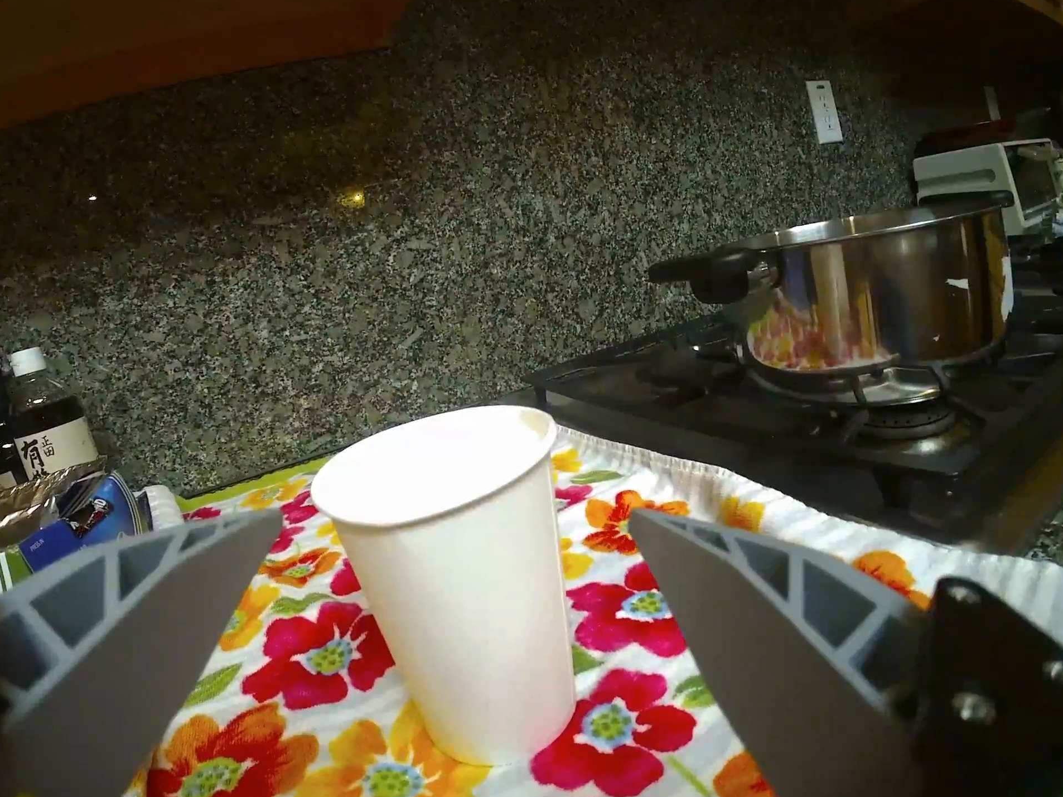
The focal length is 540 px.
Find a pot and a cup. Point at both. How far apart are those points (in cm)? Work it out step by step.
Pot: at (883, 287), depth ≈ 27.3 cm
Cup: at (459, 588), depth ≈ 15.0 cm
Gap in the image plane ≈ 26.0 cm
Depth gap = 27.3 − 15.0 = 12.3 cm
Distance = √(gap in the image plane² + depth gap²) = √(26.0² + 12.3²) = 28.8 cm
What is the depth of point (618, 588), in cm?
25.3
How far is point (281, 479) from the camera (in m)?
0.579
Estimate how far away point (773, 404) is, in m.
0.382
